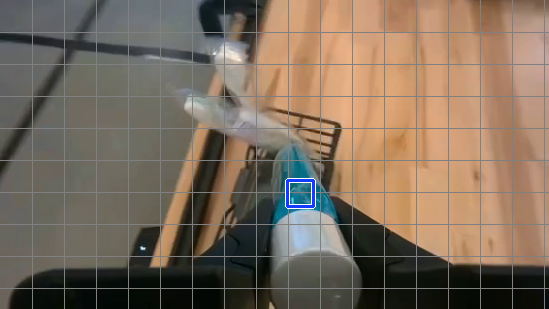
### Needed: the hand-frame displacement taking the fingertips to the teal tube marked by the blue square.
left: 0.2 centimetres, then up: 1.3 centimetres, then back: 1.6 centimetres

